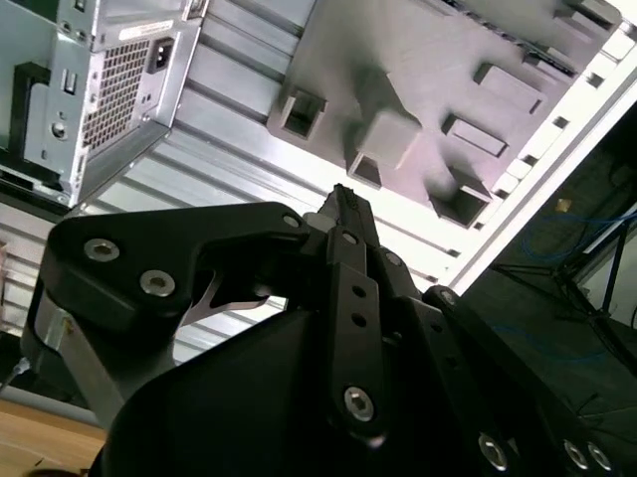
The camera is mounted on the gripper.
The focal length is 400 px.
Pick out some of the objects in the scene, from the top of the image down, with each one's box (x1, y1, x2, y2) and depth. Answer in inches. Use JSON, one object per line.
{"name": "metal computer case", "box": [0, 0, 208, 208], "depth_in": 7.2}
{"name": "gray plastic tray", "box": [268, 0, 621, 205], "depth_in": 12.4}
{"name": "black metal stand", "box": [490, 220, 637, 378], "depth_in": 46.6}

